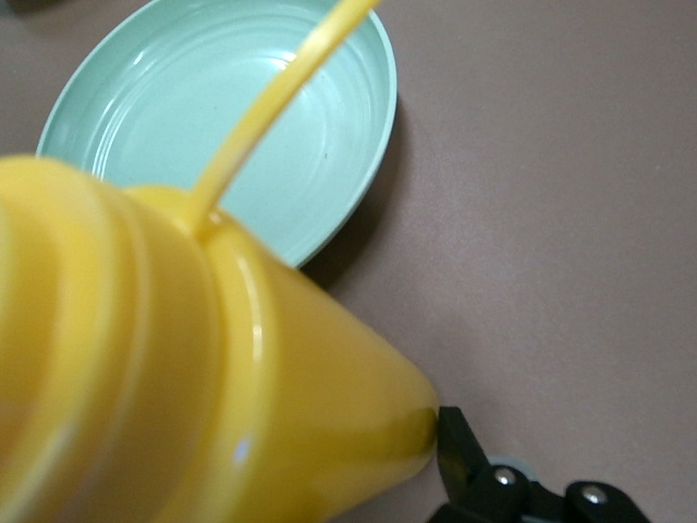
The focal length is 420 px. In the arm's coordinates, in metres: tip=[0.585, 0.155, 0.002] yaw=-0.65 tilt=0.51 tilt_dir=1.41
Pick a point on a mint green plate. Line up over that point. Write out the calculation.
Mint green plate: pixel (154, 100)
Going straight down, the gripper lands at: (328, 416)
Offset right in the picture ≈ -0.107 m
Offset up in the picture ≈ 0.176 m
Picture right, in the arm's axes = (cos(yaw), sin(yaw)) = (cos(-0.65), sin(-0.65)) = (0.796, -0.605)
Picture up, in the arm's axes = (-sin(yaw), cos(yaw)) = (0.605, 0.796)
Move = offset right × picture right + offset up × picture up = -0.107 × (0.796, -0.605) + 0.176 × (0.605, 0.796) = (0.021, 0.205) m
Goal = tip + move = (0.585, 0.155) + (0.021, 0.205) = (0.606, 0.360) m
Length of the move = √(0.021² + 0.205²) = 0.206 m
Lined up before moving (within 0.02 m)? 0.206 ≥ 0.02, so no
